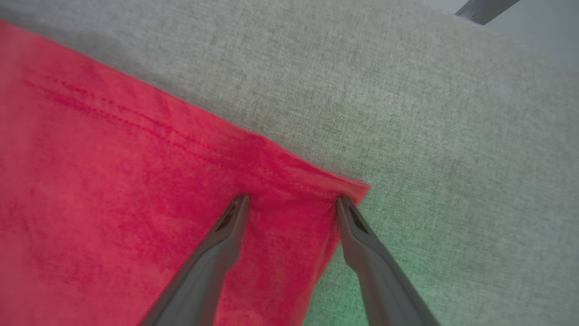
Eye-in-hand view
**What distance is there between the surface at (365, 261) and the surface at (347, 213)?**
2.1 centimetres.

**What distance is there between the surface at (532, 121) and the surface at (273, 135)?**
17.4 centimetres.

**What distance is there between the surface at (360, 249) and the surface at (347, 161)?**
6.0 centimetres.

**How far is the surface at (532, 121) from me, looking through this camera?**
14.3 centimetres.

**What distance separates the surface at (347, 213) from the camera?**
9.3 centimetres.

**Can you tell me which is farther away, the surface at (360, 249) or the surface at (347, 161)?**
The surface at (347, 161).

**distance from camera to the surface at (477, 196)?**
13.7 centimetres.

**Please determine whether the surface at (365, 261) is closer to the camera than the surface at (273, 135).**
Yep.

